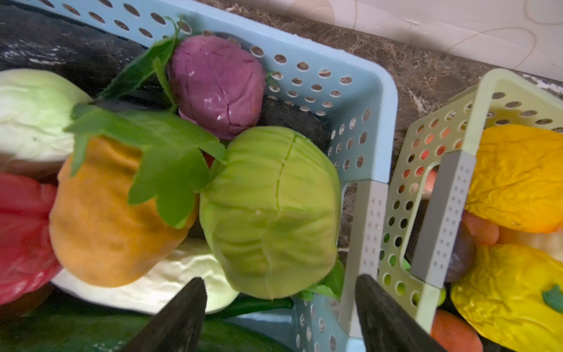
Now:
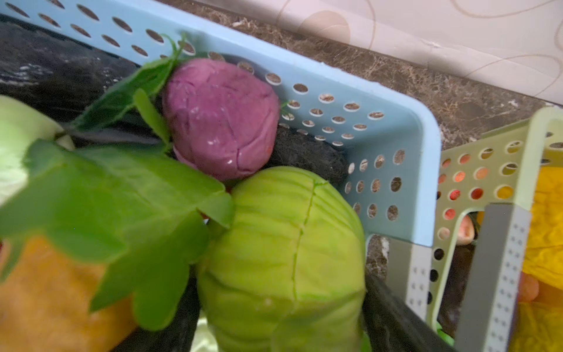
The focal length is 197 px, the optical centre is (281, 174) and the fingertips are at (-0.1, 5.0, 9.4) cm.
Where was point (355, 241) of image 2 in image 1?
[328, 177]
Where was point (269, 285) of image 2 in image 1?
[258, 201]
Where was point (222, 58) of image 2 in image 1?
[213, 35]
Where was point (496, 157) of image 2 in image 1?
[457, 117]
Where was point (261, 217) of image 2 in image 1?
[251, 156]
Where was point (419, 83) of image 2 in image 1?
[400, 58]
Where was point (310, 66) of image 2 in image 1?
[285, 37]
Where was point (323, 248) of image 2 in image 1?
[300, 177]
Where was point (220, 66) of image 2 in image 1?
[210, 39]
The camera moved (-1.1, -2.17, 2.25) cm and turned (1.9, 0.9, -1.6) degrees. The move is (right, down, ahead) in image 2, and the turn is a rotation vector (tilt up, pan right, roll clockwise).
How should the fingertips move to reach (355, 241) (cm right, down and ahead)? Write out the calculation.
Same point in image 1: (328, 177)
Lens distortion: small
Corrected for the turn = (328, 177) rotated by (-1.9, -0.9, 1.6) degrees = (325, 185)
Shift in y = 185 − 241 = -56 px
Pixels from centre = 185 − 174 = 11 px
Depth = (focal length × move down − pixels from centre × move ahead) / shift = (197 × (-2.17) − 11 × 2.25) / (-56) = (-427.49 − 24.75) / (-56) = -452.24 / (-56) = 8.1 cm
Right of the camera = (x − centre x) × depth / focal length = (355 − 281) × 8.1 / 197 = 3.0 cm
Down from the camera = (y − centre y) × depth / focal length = (241 − 174) × 8.1 / 197 = 2.8 cm
Offset = (right, down, depth) − fingertips = (3.0, 2.8, 8.1) − (-0.1, 5.0, 9.4) = (3.1, -2.2, -1.3) cm
Between the fingers? no
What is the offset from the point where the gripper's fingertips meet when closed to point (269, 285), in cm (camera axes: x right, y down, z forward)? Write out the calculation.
Same point in image 1: (258, 201)
Lens distortion: small
Corrected for the turn = (258, 201) rotated by (-1.9, -0.9, 1.6) degrees = (254, 207)
Shift in y = 207 − 285 = -78 px
Pixels from centre = 207 − 174 = 33 px
Depth = (focal length × move down − pixels from centre × move ahead) / shift = (197 × (-2.17) − 33 × 2.25) / (-78) = (-427.49 − 74.25) / (-78) = -501.74 / (-78) = 6.4 cm
Right of the camera ≈ -0.4 cm
Down from the camera ≈ 3.4 cm
Offset = (right, down, depth) − fingertips = (-0.4, 3.4, 6.4) − (-0.1, 5.0, 9.4) = (-0.3, -1.6, -3.0) cm
Between the fingers? no
